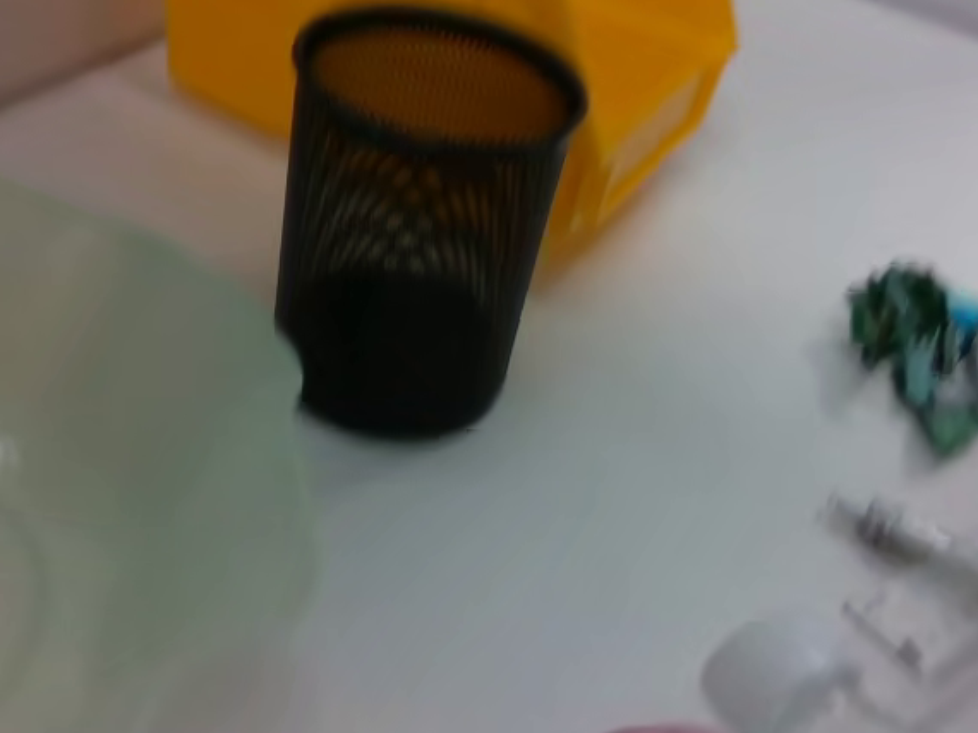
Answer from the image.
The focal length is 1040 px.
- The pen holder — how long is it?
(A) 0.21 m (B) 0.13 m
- B
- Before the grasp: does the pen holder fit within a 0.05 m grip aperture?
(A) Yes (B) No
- B
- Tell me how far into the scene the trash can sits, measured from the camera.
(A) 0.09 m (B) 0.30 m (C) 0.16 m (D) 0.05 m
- B
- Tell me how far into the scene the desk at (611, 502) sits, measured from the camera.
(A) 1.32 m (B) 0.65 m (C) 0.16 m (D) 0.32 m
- D
